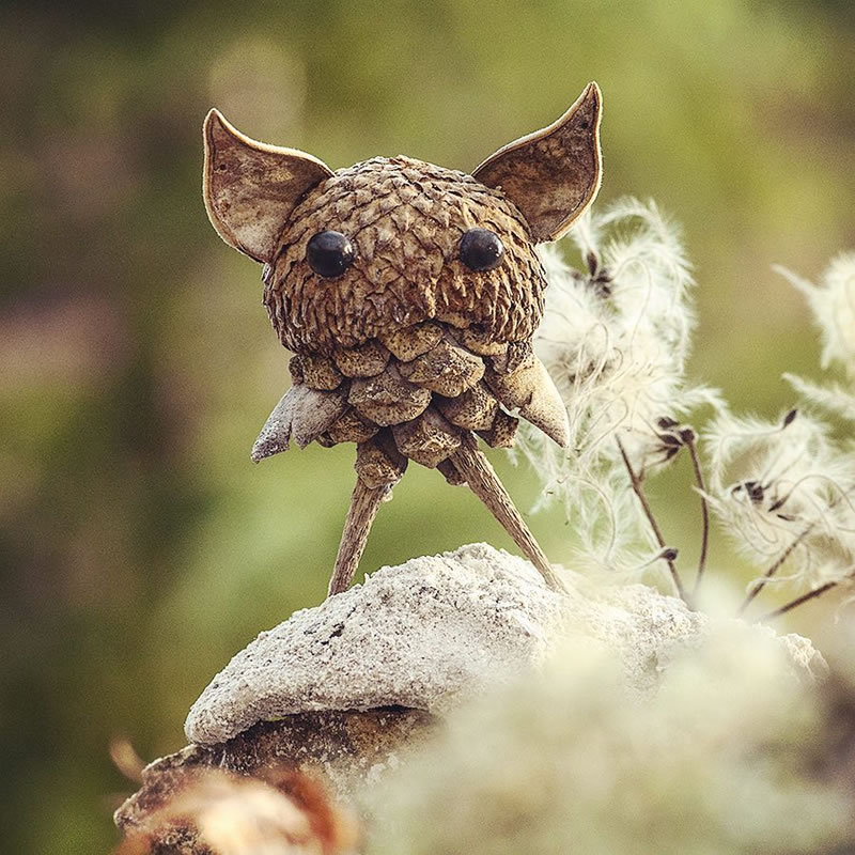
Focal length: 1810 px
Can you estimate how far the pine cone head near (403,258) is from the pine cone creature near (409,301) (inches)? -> Estimated: 0.2 in.
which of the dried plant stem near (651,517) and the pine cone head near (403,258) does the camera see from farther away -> The dried plant stem.
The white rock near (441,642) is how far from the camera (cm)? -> It's about 20.6 cm away.
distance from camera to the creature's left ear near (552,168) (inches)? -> The depth is 8.7 in.
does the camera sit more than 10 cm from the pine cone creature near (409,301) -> Yes
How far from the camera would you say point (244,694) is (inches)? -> About 8.3 in from the camera.
